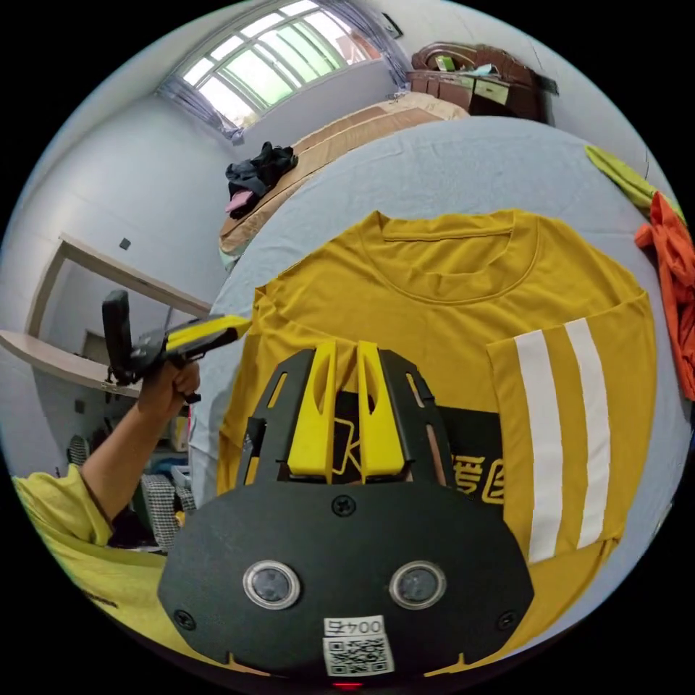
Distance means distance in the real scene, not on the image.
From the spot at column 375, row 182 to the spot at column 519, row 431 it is 479 millimeters.
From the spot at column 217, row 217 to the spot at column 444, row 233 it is 3181 millimeters.
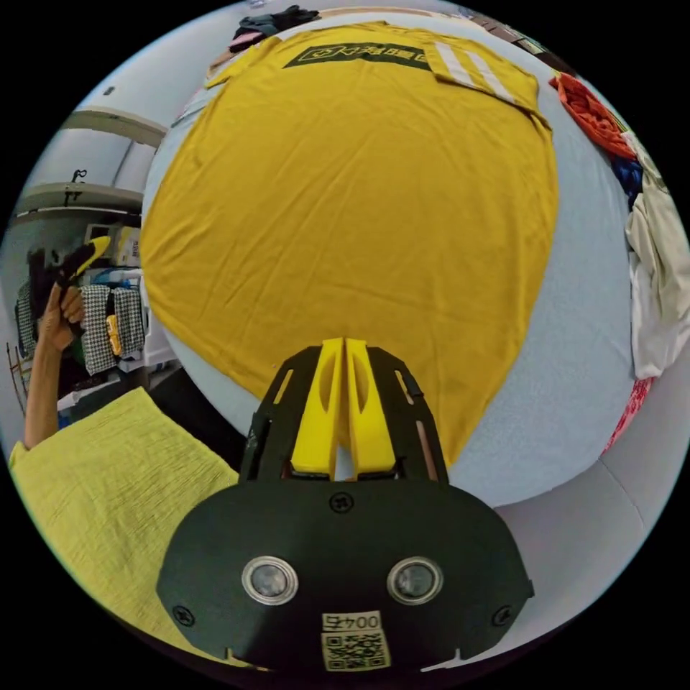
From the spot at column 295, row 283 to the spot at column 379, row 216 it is 132 millimeters.
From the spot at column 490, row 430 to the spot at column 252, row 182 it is 513 millimeters.
